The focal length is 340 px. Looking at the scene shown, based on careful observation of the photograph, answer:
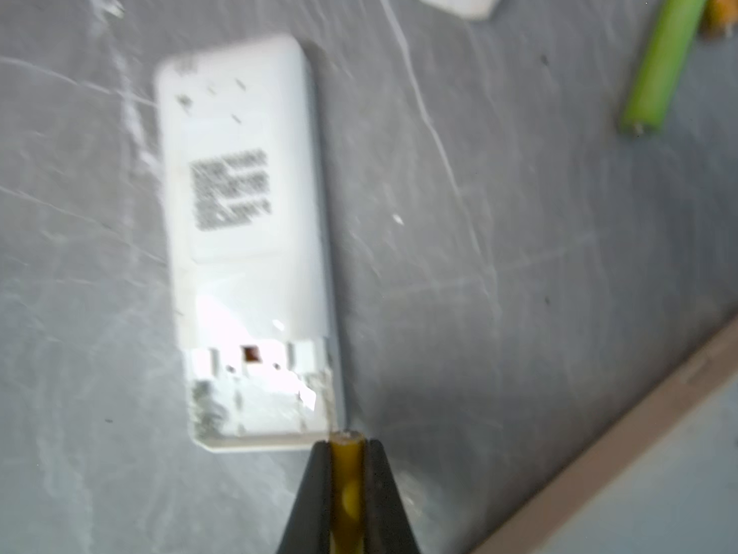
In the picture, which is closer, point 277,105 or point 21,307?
point 277,105

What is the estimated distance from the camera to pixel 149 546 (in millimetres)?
128

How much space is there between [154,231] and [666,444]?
0.176 meters

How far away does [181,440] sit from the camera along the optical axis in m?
0.126

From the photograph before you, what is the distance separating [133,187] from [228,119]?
0.172 ft

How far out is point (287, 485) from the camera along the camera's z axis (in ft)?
0.407

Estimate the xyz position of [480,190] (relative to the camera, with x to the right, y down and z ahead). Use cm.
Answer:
(3.7, -2.8, 11.8)

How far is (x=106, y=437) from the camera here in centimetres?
12.8

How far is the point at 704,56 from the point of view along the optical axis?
0.114 metres

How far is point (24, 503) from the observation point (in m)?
0.130

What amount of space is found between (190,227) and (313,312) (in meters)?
0.048

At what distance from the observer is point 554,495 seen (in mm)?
111

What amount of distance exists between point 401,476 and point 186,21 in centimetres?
17.7

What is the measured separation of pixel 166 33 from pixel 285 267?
0.101m

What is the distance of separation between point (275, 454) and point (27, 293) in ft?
0.385

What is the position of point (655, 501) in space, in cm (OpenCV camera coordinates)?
(7.8, 5.7, 10.1)

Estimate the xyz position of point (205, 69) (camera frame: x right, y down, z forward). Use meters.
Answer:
(-0.054, -0.064, 0.106)

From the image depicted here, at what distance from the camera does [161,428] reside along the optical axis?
0.126 metres

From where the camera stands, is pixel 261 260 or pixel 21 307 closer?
pixel 261 260

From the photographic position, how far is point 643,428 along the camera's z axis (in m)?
0.106
